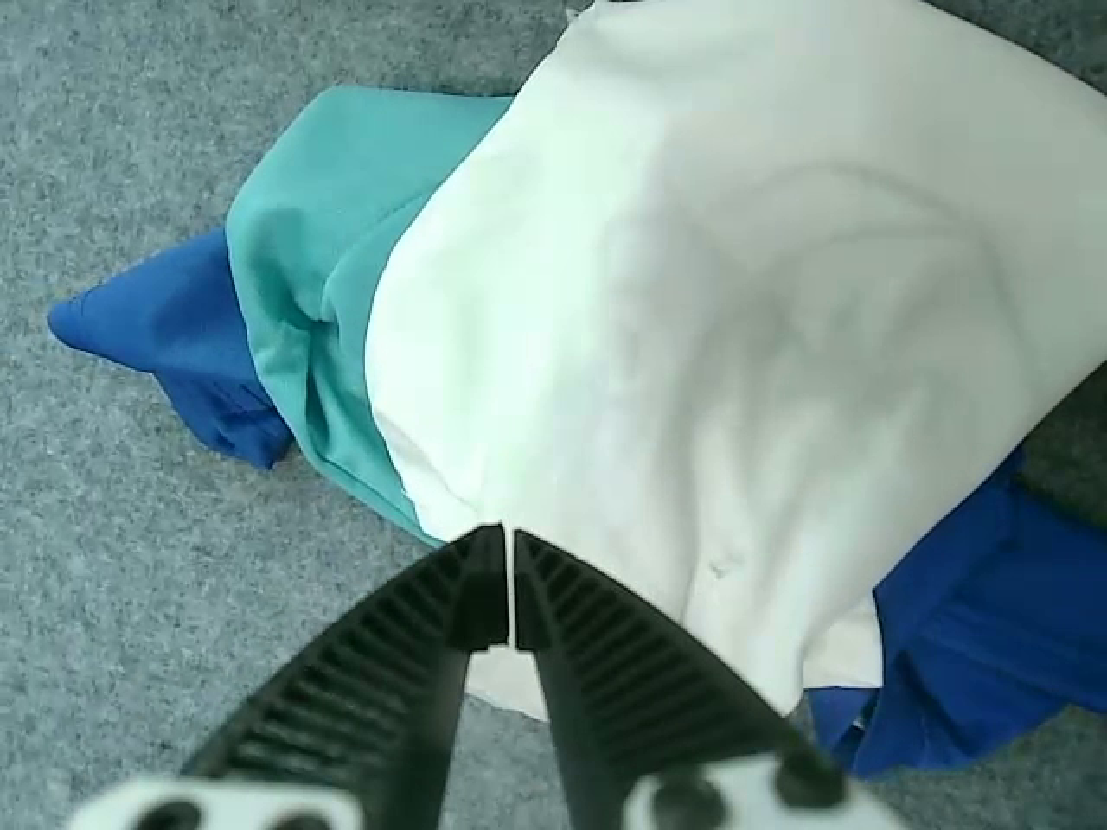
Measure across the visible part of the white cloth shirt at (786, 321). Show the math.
Physical size ≈ 16.5 cm
Opposite edges: (467, 160), (1020, 439)
Apparent size = √((1020 − 467)² + (439 − 160)²) = 619 px
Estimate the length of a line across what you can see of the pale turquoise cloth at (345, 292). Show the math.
Physical size ≈ 11.8 cm
Opposite edges: (314, 467), (381, 91)
Apparent size = √((381 − 314)² + (467 − 91)²) = 382 px
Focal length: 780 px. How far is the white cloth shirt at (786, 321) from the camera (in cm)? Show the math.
Distance = focal length × physical size / apparent size = 780 × 16.5 / 619 = 20.8 cm
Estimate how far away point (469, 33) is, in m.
0.27
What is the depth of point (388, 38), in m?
0.28
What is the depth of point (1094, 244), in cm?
19.3
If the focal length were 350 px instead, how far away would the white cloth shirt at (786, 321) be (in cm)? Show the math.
Distance = focal length × physical size / apparent size = 350 × 16.5 / 619 = 9.3 cm
